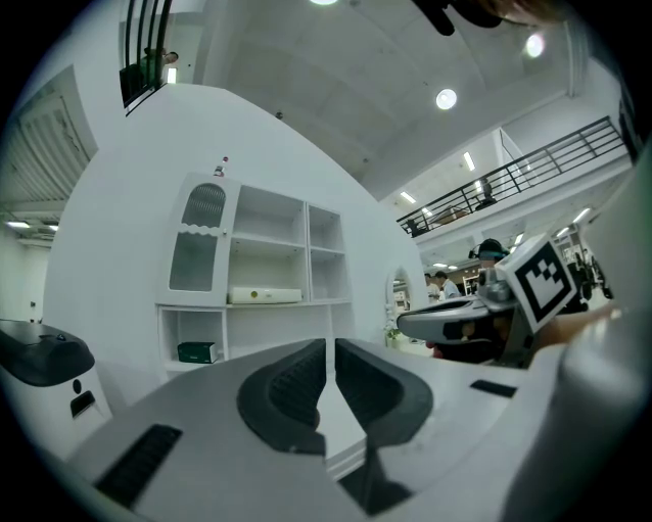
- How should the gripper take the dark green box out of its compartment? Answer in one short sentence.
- Grip it gently by its sides and pull it straight out without bumping the shelf.
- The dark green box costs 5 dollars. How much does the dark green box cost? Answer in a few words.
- 5 dollars
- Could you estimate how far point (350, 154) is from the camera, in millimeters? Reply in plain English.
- The depth is 4465 mm.
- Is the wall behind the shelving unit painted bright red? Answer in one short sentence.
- No, the wall is white.
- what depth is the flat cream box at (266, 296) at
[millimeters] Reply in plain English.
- Maybe 647 mm.
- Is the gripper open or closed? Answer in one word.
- Open
